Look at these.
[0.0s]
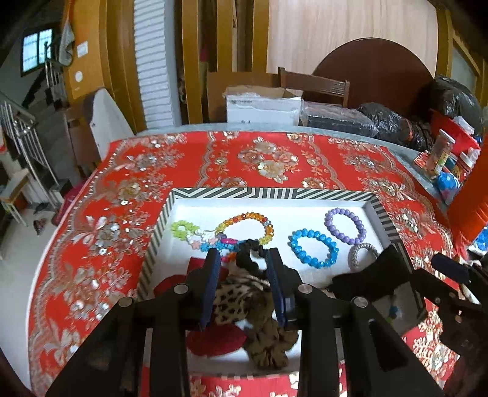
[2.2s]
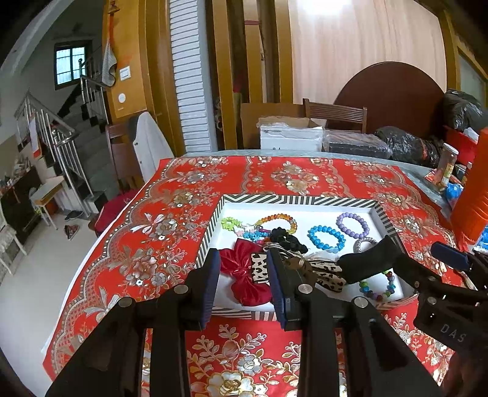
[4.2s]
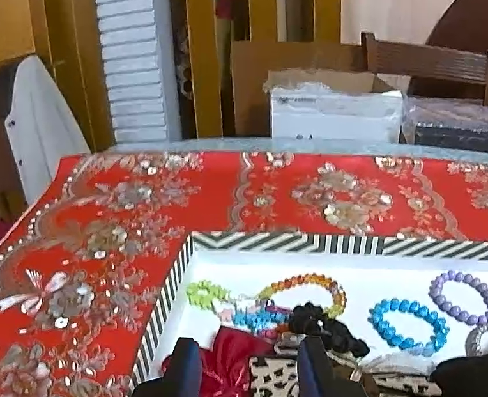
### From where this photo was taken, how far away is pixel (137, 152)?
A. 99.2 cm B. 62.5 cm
B

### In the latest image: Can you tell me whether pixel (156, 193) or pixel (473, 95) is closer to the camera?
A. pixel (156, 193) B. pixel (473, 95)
A

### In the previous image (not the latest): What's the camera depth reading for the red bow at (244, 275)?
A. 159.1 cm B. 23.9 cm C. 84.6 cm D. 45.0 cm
B

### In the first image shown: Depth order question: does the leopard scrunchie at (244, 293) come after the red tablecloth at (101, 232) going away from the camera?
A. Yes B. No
B

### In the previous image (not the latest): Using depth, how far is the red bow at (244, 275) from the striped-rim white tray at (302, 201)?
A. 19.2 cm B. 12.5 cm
A

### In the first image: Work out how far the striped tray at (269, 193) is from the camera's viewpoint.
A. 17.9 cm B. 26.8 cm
B

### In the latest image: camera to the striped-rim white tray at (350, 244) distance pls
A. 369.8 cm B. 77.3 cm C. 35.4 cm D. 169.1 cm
C

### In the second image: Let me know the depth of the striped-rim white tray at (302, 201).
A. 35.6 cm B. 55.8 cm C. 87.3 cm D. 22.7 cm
A

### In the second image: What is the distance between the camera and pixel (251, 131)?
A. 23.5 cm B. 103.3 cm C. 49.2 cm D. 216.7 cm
B

